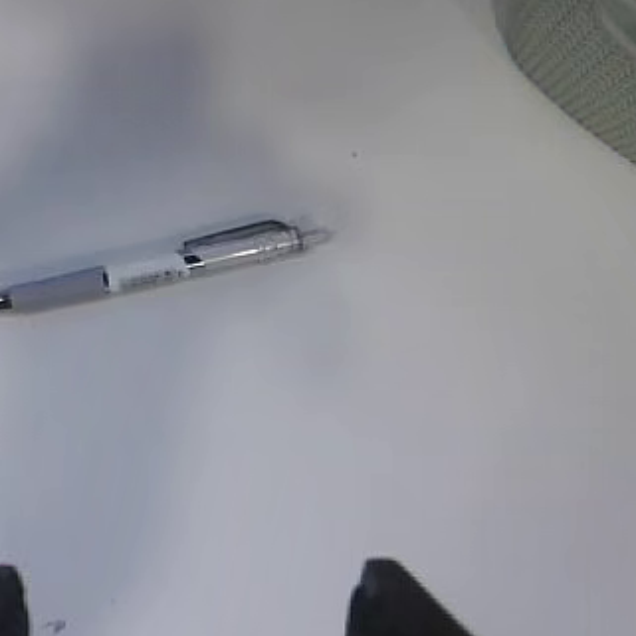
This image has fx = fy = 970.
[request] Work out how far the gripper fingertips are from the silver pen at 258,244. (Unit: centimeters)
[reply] Distance is 29.3 cm.
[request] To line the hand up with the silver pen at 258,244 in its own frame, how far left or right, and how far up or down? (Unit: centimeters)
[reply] You'd move 3.6 cm to the right and 3.9 cm down.
